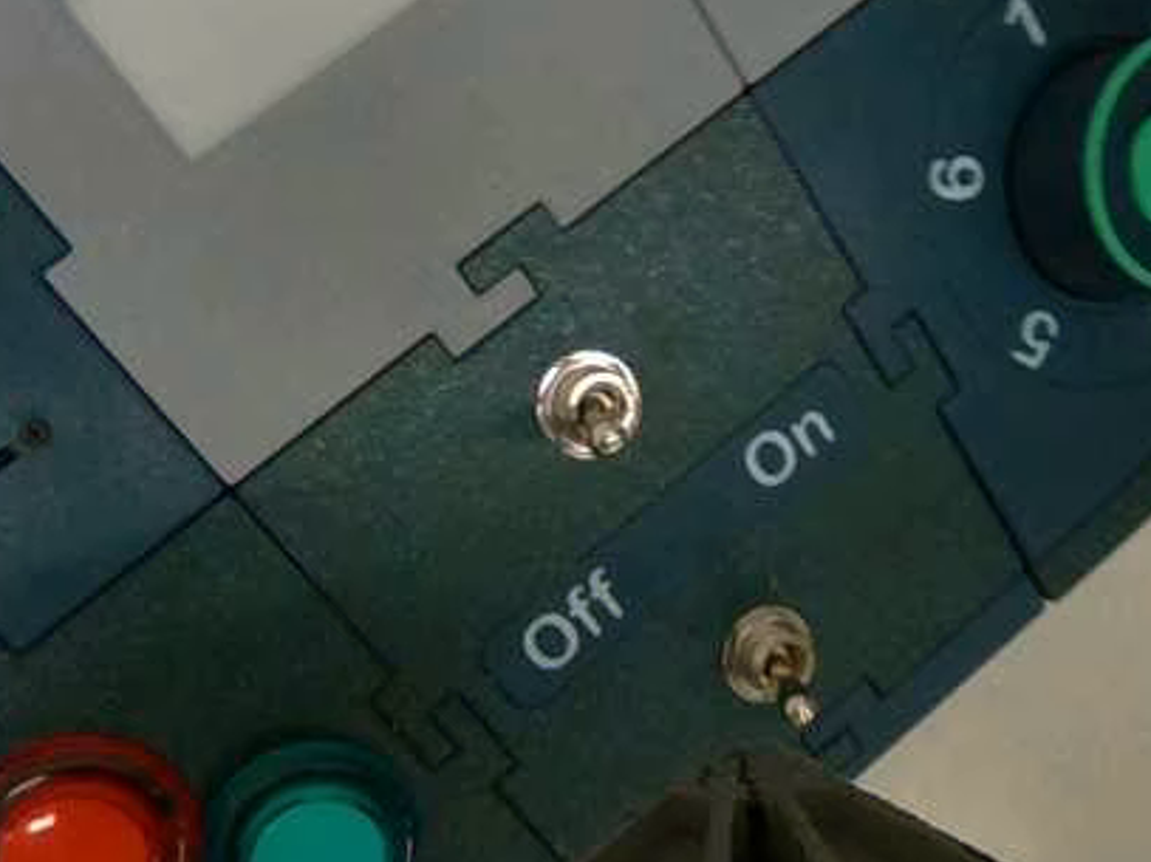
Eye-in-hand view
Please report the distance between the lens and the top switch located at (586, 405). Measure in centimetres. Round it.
~19 centimetres.
